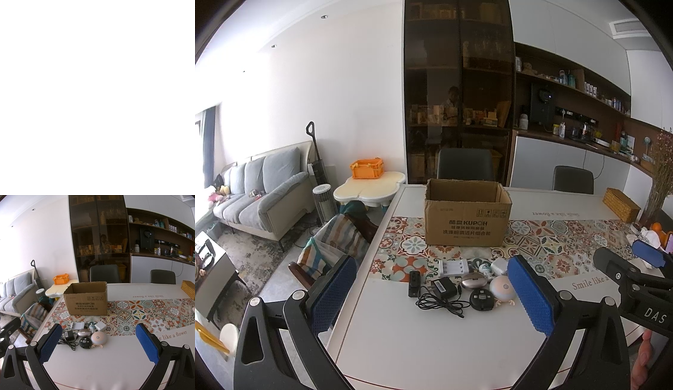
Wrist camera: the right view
- the round black disc at [481, 298] depth value: 35.1 cm
- farther from lens, the round pink-white lamp at [503, 288] or the striped chair at [332, 243]: the striped chair
- further back: the metallic case at [472, 280] or the open cardboard box at [467, 216]: the open cardboard box
- camera-to-white battery charger at [453, 267] distance: 45.9 cm
- the open cardboard box at [467, 216] width (real): 23.1 cm
